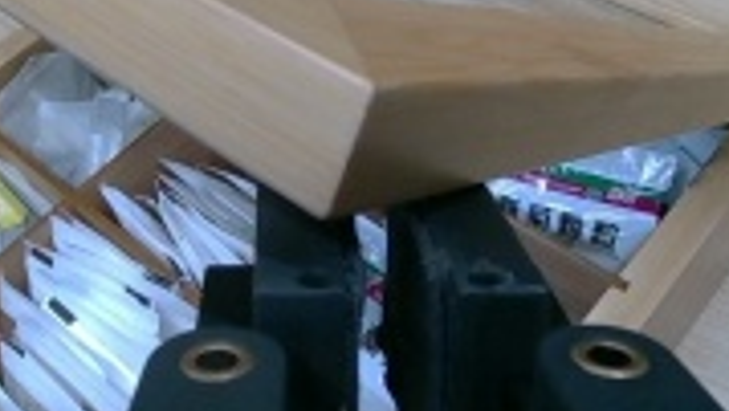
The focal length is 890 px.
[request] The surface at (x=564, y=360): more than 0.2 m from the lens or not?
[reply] no
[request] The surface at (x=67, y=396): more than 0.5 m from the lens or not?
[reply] no
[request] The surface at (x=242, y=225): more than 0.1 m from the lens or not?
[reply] yes
